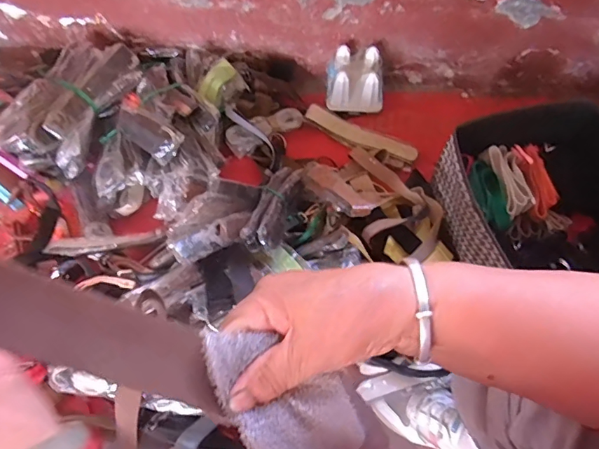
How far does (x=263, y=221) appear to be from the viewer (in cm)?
72.0

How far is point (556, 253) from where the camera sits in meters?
0.850

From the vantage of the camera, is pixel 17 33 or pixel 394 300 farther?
pixel 17 33

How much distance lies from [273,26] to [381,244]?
536 millimetres

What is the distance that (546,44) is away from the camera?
1009 mm

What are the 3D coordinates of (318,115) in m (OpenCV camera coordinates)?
(0.043, -0.242, 1.042)

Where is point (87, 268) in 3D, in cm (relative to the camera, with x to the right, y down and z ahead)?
(-36.7, 7.7, 83.3)

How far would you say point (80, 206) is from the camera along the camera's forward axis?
3.008 ft

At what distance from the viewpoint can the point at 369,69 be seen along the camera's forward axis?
102.3 cm

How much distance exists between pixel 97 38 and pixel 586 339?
112.7 cm

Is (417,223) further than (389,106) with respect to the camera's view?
No

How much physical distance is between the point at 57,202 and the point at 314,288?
782 millimetres

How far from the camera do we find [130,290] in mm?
753

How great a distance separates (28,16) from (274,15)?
1.771ft

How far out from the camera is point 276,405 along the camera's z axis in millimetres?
255

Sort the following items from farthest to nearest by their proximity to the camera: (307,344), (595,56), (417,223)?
(595,56) → (417,223) → (307,344)

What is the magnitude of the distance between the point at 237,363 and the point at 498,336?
0.144 m

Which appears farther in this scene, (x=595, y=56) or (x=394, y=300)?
(x=595, y=56)

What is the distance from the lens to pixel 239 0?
0.973 meters

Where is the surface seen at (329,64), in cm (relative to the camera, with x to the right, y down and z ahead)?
(7.0, -36.8, 107.9)

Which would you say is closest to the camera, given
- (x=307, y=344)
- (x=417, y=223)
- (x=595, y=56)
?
(x=307, y=344)

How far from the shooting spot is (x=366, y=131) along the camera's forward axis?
1.034m

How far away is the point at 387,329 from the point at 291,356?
2.08 inches
